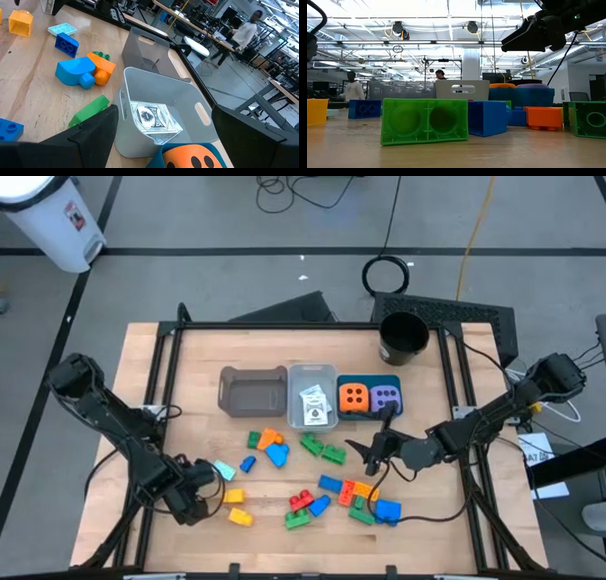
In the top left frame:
Distance from the end of the fingers to the grey bin at [154, 55], please. (Unit: m) Tell me briefly.
roughly 0.410 m
